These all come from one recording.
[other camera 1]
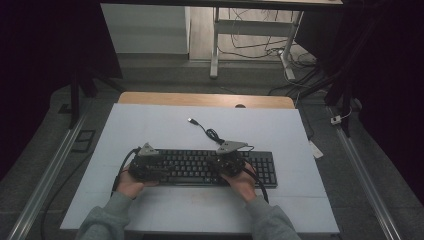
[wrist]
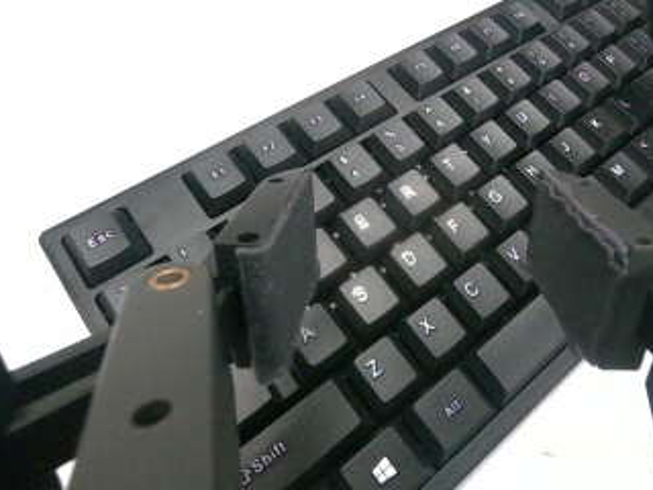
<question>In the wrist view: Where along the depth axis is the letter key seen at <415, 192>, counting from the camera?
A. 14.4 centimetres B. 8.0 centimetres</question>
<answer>A. 14.4 centimetres</answer>
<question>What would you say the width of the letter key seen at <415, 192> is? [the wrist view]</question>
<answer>1.5 centimetres</answer>
